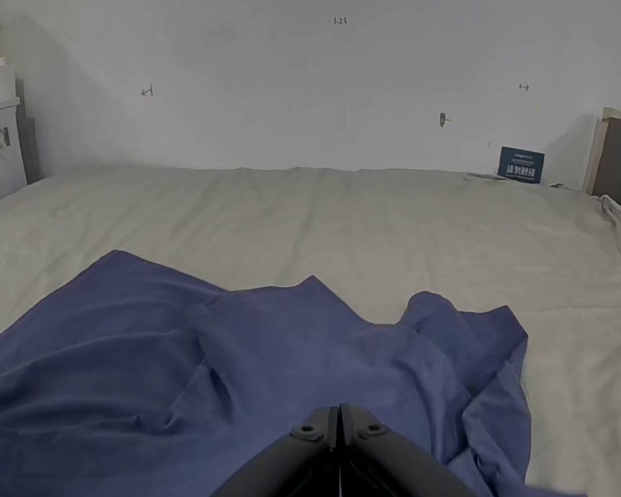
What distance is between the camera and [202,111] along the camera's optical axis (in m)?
1.017

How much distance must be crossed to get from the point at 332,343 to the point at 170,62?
3.529 ft

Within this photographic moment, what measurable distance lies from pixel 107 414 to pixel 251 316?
0.568 feet

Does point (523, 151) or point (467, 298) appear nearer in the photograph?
point (467, 298)

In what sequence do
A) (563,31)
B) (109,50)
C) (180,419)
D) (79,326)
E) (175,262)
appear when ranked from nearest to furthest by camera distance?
(180,419), (79,326), (175,262), (563,31), (109,50)

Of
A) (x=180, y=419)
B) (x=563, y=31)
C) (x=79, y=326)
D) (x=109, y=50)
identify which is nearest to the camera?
(x=180, y=419)

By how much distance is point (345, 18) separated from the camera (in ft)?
2.791

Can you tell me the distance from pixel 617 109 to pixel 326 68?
108.2 cm

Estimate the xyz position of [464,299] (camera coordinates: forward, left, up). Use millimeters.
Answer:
(376, -187, -62)

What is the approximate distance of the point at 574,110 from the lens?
855 mm

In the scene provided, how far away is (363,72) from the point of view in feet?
3.017

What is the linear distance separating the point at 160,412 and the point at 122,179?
872mm

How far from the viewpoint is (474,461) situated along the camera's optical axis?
0.567 feet

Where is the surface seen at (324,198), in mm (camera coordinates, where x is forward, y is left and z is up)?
(709, -29, 107)

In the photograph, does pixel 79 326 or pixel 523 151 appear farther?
pixel 523 151

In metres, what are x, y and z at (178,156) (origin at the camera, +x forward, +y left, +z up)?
(1.090, 0.463, 0.321)

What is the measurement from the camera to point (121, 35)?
91.1cm

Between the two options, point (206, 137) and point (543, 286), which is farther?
point (206, 137)

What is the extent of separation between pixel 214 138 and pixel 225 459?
1026mm

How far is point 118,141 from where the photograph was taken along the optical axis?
108.5cm

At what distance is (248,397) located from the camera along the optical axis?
25.0cm

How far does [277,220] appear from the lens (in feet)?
1.939

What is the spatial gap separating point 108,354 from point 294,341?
19.0 centimetres
